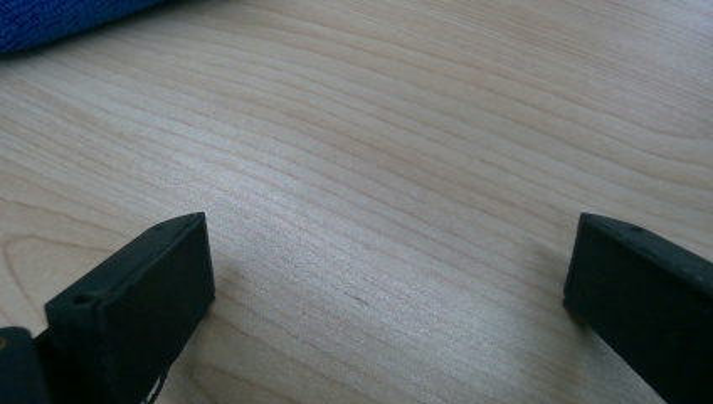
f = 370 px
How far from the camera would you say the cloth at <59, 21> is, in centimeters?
13.0 cm

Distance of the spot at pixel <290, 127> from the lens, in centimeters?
12.1 cm

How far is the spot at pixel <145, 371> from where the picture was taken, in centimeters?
6.0 cm

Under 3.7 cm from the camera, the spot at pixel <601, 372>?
no

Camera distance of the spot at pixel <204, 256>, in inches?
3.1 in

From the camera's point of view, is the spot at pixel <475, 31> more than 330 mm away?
no

